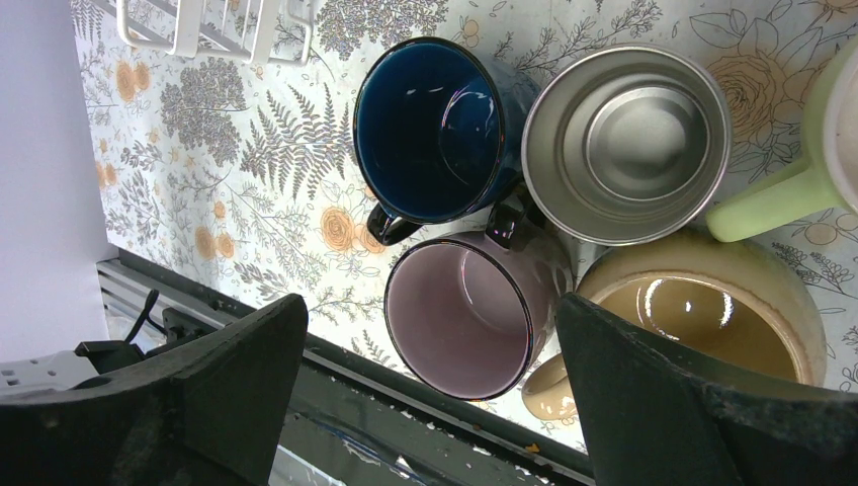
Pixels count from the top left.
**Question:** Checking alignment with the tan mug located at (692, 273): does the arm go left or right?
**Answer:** right

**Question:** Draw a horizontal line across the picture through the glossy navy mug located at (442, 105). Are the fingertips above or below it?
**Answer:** below

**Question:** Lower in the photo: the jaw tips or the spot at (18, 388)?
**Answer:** the spot at (18, 388)

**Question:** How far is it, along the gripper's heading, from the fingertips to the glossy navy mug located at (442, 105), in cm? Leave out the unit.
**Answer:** 17.0

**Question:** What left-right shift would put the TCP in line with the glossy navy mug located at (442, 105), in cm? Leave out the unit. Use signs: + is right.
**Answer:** 0.7

